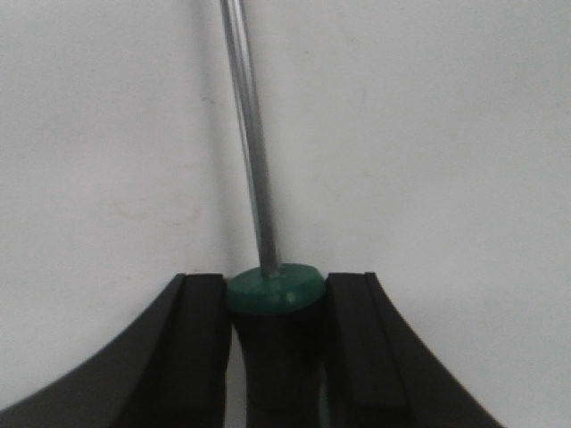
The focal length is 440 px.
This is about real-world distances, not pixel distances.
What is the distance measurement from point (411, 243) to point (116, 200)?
0.09 meters

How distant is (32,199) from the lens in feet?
0.39

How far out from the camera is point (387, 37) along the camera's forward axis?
0.13 metres

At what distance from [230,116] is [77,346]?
0.08 m

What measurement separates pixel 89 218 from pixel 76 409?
0.220 ft

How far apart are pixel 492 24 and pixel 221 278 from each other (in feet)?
0.35

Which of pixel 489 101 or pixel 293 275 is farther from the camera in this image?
pixel 489 101

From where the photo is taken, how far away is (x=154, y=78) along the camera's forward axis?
0.389 feet

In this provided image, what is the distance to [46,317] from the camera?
12.2 cm

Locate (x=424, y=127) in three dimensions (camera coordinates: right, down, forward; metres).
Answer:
(0.045, -0.020, 0.133)

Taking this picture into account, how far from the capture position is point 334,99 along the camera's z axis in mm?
127

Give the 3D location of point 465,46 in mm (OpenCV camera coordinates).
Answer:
(56, -43, 131)

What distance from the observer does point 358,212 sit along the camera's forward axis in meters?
0.13

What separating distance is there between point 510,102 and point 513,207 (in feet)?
0.11

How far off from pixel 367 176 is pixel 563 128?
2.55 inches

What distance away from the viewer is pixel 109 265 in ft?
0.40

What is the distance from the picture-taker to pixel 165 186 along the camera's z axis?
0.12 metres

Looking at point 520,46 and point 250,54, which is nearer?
point 250,54

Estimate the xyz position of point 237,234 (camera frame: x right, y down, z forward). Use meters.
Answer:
(-0.011, 0.012, 0.126)

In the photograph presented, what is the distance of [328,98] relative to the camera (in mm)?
127

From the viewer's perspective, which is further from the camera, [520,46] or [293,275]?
[520,46]
